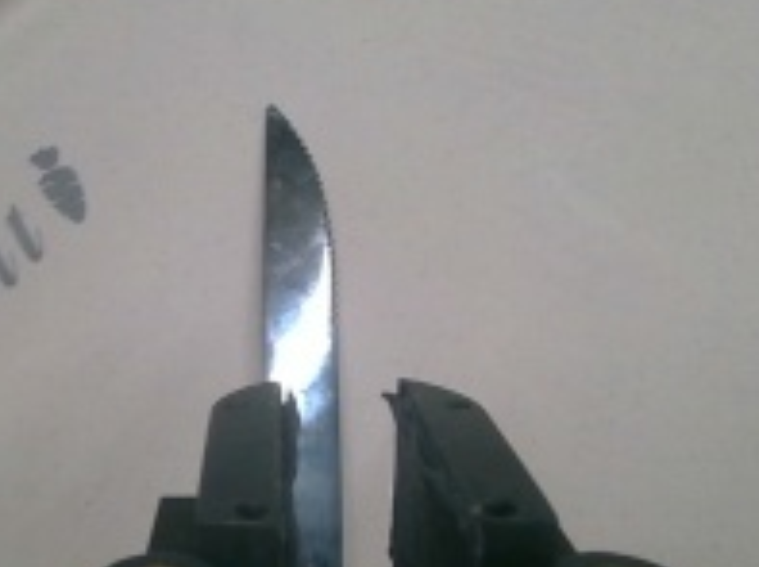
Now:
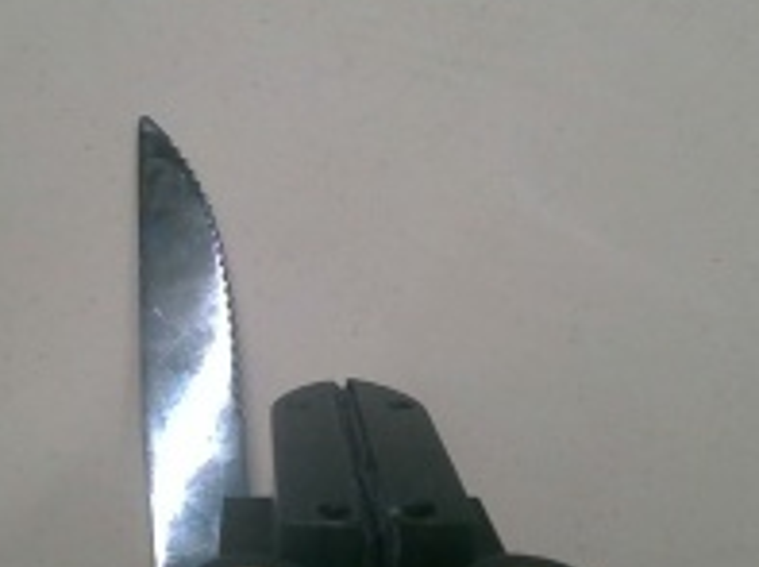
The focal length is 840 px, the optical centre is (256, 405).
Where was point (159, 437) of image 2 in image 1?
[275, 335]
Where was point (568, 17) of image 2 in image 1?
[603, 52]
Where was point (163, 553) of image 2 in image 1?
hidden
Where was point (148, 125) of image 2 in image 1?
[273, 111]
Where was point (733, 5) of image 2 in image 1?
[736, 52]
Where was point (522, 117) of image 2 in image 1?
[561, 126]
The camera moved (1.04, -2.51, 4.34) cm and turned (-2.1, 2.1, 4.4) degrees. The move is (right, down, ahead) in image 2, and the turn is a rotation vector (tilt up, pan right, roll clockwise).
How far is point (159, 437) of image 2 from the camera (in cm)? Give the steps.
Same point in image 1: (275, 335)
Lens distortion: small
Without the rotation = (275, 335) rotated by (2.1, -2.1, -4.4) degrees = (238, 304)
Disparity in y = 304 - 437 = -133 px
Pixels from centre = 304 - 405 = -101 px
Depth = (focal length × move down - pixels from centre × move ahead) / disparity = (840 × (-2.51) - (-101) × 4.34) / (-133) = (-2108.4 - (-438.34)) / (-133) = -1670.06 / (-133) = 12.6 cm
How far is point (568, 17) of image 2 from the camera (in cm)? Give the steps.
Same point in image 1: (603, 52)
Lens distortion: small
Without the rotation = (603, 52) rotated by (2.1, -2.1, -4.4) degrees = (544, -4)
Disparity in x = 544 - 568 = -24 px
Pixels from centre = 544 - 256 = 288 px
Depth = (focal length × move right - pixels from centre × move ahead) / disparity = (840 × 1.04 - 288 × 4.34) / (-24) = (873.6 - 1249.92) / (-24) = -376.32 / (-24) = 15.7 cm
